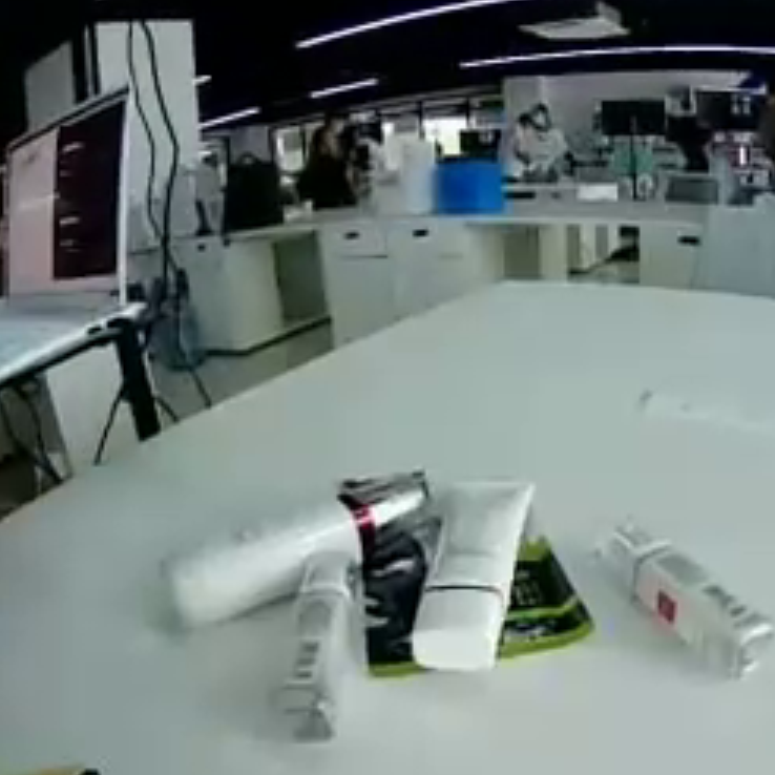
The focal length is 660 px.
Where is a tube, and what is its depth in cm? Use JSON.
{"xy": [458, 634], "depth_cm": 29.6}
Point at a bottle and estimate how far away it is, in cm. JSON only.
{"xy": [729, 634], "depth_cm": 28.4}
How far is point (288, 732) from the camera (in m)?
0.28
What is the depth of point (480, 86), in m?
5.05
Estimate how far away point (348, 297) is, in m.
3.11
